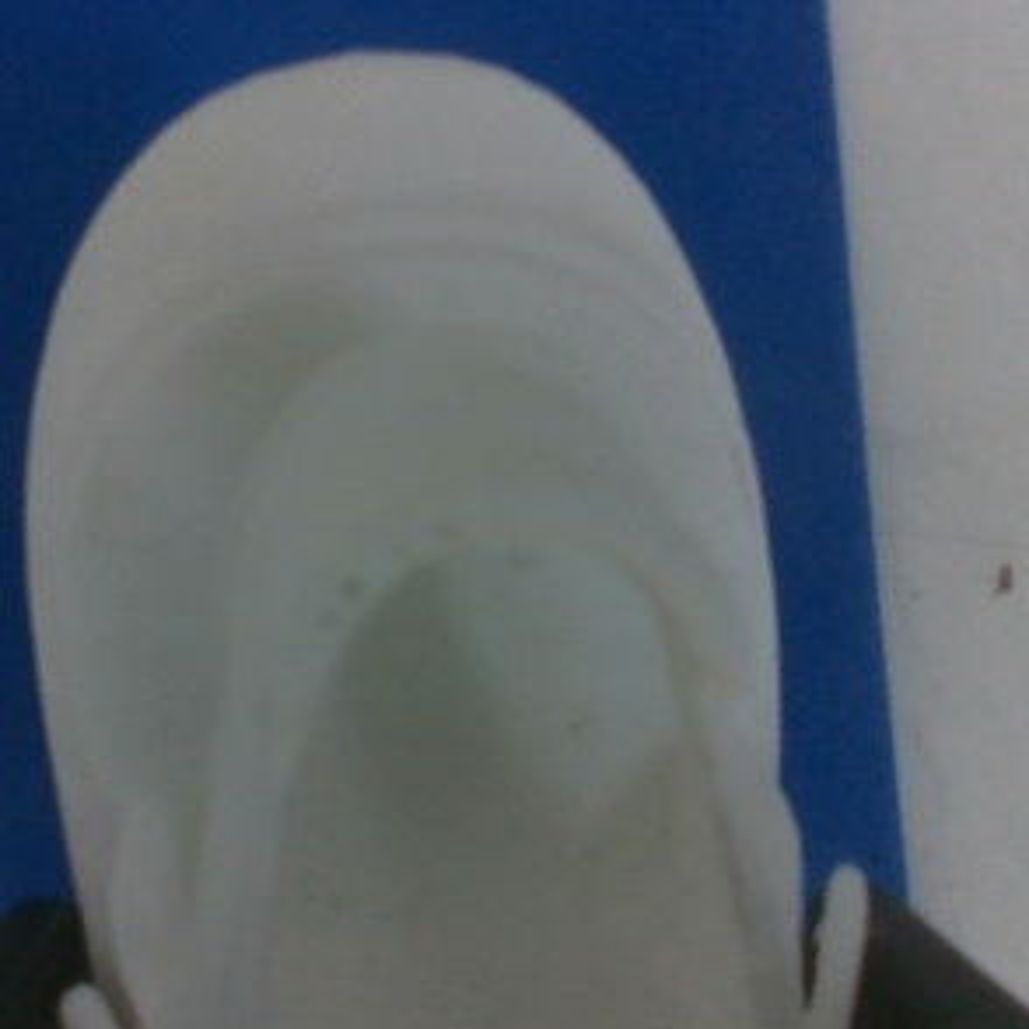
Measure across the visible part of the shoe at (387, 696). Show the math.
True size ≈ 6.9 cm
Edge pixels: (54, 754), (771, 631)
Size in pixels = √((771 - 54)² + (754 - 631)²) = 727 px
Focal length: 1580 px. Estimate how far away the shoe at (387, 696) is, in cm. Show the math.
Depth = focal length × true size / size in pixels = 1580 × 6.9 / 727 = 15.0 cm
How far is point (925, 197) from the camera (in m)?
0.143
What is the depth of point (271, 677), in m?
0.142
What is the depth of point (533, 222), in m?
0.140
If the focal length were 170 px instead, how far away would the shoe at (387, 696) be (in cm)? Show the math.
Depth = focal length × true size / size in pixels = 170 × 6.9 / 727 = 1.6 cm
